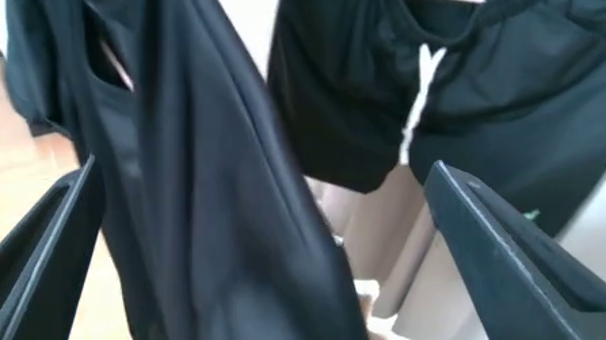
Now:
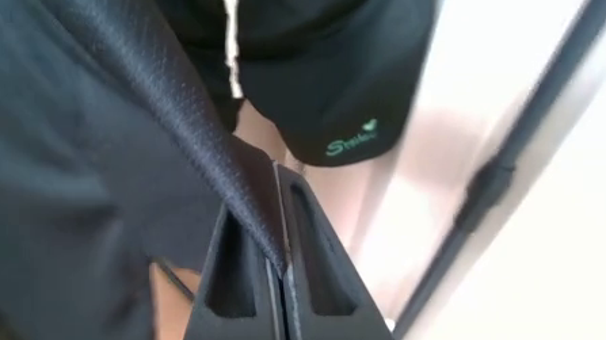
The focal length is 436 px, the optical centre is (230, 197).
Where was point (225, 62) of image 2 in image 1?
[402, 130]
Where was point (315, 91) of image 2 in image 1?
[481, 171]
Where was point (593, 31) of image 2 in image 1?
out of view
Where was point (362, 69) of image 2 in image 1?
[539, 160]
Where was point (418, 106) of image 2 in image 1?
[588, 209]
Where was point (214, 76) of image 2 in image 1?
[383, 139]
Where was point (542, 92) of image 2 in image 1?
out of view
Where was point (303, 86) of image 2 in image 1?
[469, 163]
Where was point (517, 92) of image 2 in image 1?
out of view
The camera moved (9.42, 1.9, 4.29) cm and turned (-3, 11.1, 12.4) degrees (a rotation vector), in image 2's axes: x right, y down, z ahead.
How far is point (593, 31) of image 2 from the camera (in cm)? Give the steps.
Match in image 1: out of view, so can't triangulate
Depth ~ 28.7 cm
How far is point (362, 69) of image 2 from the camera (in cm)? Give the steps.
Match in image 1: (539, 160)
Lens distortion: too large to triangulate
Depth ~ 60.1 cm
